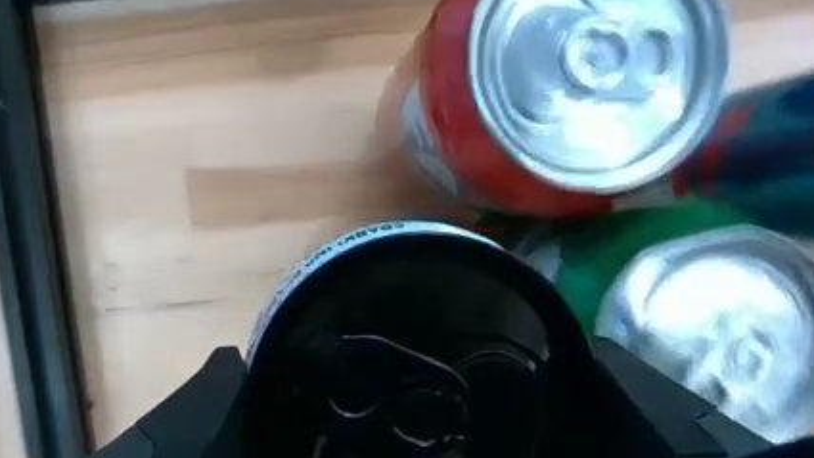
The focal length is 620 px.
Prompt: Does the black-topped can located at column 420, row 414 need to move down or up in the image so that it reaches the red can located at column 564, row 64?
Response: Up

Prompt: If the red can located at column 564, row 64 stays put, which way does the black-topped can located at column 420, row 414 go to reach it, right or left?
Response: Right

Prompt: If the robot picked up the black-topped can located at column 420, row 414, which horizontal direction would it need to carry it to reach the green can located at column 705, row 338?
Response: Right

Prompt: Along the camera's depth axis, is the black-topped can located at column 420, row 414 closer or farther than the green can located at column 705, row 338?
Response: Closer

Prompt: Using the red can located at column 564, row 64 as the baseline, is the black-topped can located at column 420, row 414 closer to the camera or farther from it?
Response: Closer

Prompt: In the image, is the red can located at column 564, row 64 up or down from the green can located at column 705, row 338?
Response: Up

